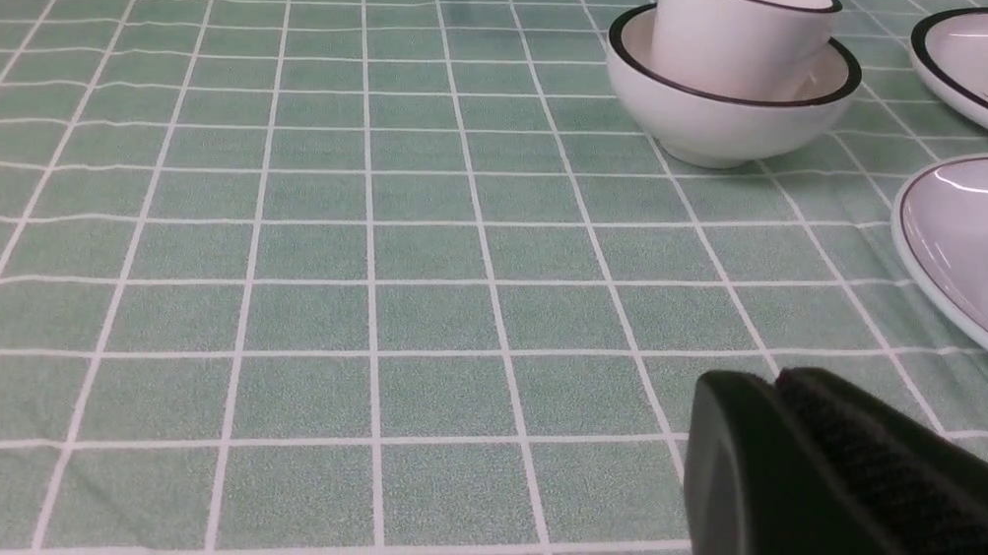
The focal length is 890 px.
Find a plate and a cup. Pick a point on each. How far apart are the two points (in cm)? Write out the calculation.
Plate: at (955, 238), depth ≈ 37.1 cm
Cup: at (746, 20), depth ≈ 37.3 cm
Difference in the image plane ≈ 12.5 cm
Depth difference = 37.3 - 37.1 = 0.2 cm
Straight-line distance = sqrt(difference in the image plane^2 + depth difference^2) = sqrt(12.5^2 + 0.2^2) = 12.5 cm
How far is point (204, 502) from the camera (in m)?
0.260
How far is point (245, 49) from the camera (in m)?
0.504
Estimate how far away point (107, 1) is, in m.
0.546
